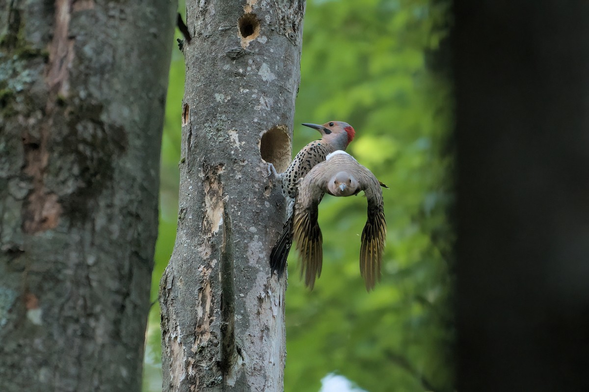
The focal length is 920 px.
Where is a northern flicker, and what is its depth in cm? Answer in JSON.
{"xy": [298, 173], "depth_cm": 141.6}
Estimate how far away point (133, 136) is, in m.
0.859
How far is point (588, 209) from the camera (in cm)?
66.1
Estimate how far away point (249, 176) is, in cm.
132.0
